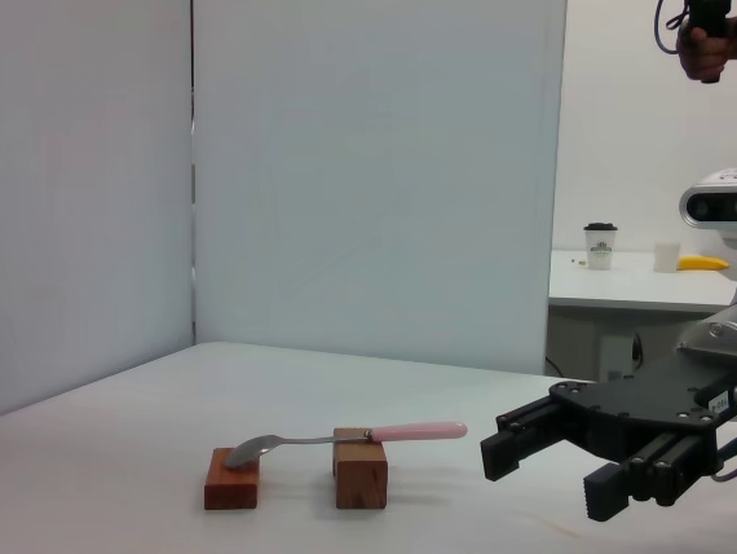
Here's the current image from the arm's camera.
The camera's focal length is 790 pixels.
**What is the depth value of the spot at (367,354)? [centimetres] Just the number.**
87.2

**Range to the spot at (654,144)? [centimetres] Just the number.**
248.9

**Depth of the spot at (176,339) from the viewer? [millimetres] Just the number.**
880

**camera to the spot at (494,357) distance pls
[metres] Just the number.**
0.833

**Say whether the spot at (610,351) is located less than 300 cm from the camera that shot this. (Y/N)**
Y

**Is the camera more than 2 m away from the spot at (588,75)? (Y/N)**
Y

